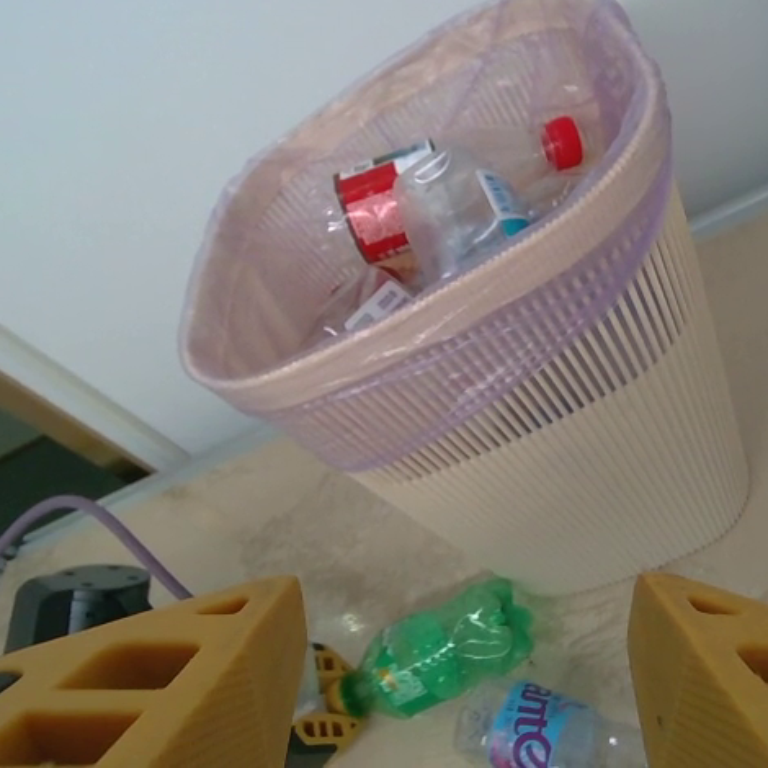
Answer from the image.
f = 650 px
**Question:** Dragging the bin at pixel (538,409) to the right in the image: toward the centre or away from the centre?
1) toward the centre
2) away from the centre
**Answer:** 2

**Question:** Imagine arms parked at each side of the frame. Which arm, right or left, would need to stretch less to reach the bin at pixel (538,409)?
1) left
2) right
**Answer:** 2

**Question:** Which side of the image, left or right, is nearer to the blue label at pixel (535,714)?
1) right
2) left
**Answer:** 1

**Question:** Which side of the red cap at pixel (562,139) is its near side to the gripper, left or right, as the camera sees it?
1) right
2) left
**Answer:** 2

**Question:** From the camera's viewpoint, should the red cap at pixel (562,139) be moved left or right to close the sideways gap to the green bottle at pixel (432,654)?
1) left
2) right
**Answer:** 1

